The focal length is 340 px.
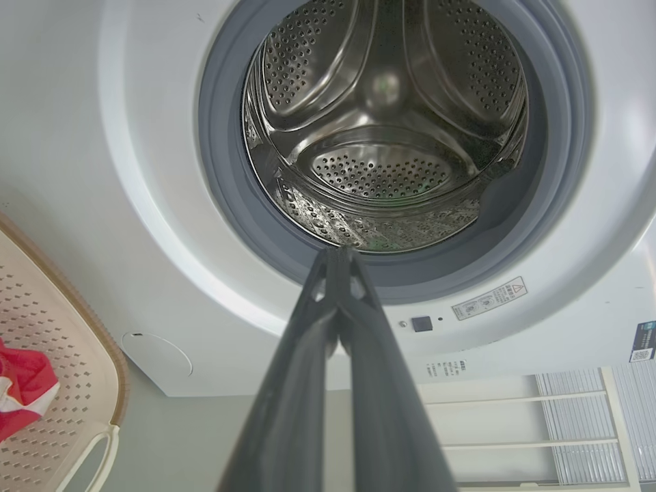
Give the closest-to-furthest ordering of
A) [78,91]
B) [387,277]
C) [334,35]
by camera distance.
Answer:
1. [78,91]
2. [387,277]
3. [334,35]

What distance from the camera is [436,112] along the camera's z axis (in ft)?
2.042

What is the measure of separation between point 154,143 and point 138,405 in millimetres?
454

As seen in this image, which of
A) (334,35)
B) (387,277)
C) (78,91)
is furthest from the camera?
(334,35)

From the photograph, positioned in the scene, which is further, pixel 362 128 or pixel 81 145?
pixel 362 128

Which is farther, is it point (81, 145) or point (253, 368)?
point (253, 368)

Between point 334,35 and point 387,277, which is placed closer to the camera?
point 387,277

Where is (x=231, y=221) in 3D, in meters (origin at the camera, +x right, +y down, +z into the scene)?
(-0.105, -0.026, 0.373)

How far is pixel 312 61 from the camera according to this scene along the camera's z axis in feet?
2.039

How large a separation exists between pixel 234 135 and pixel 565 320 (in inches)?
15.70

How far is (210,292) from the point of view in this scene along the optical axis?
0.418 meters

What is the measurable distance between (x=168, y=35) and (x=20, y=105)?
6.69 inches

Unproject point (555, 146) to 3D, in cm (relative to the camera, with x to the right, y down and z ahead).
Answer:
(19.0, -8.3, 26.7)

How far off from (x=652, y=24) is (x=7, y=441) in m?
0.725

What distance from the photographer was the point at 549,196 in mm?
291

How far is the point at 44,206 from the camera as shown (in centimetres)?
38.6

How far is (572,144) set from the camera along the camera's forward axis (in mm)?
266

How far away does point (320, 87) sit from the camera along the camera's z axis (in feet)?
2.088

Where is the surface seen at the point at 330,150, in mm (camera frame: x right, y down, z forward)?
(4, -202, 712)

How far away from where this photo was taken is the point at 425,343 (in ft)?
1.376

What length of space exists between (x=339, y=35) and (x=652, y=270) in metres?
0.569

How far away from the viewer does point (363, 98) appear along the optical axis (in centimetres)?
63.4

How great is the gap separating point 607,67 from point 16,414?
60.6 cm
